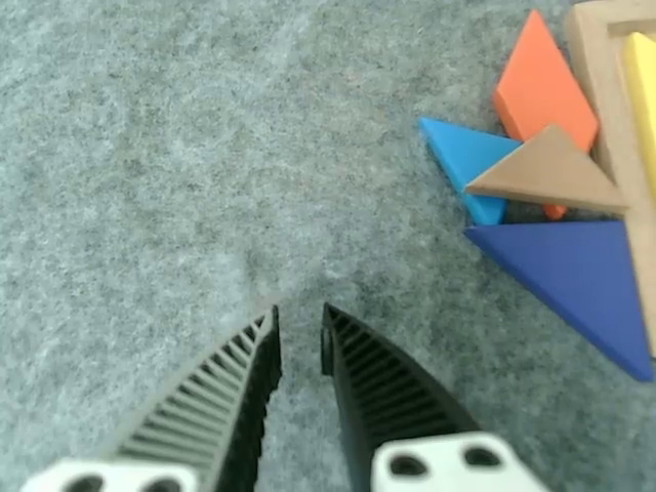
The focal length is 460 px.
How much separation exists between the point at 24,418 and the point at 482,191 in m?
0.16

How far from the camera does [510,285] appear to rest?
14.6 cm

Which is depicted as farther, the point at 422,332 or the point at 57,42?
the point at 57,42

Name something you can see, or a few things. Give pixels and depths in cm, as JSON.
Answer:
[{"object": "tan triangle", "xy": [548, 174], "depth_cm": 14.4}, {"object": "light blue triangle", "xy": [461, 154], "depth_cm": 15.2}, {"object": "orange parallelogram", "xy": [543, 86], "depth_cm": 16.0}, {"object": "dark blue triangle", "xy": [579, 271], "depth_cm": 14.1}]

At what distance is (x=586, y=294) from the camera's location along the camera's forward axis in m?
0.14

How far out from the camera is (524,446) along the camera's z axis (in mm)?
134

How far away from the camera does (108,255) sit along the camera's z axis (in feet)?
0.52

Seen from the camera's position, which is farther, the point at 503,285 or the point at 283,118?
the point at 283,118

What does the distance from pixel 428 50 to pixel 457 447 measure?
14.2 cm

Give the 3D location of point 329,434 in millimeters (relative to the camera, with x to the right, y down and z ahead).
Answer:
(1, 56, 138)

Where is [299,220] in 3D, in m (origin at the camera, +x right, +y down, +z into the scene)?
(-0.009, -0.009, 0.157)

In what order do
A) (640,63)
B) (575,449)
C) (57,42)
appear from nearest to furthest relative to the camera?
(575,449) < (640,63) < (57,42)

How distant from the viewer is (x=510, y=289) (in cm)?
14.6

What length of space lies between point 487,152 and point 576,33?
0.06 m

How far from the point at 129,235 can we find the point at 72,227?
0.02 metres

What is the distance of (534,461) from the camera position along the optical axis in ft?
0.43

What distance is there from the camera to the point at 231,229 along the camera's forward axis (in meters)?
0.16

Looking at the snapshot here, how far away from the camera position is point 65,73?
0.18m
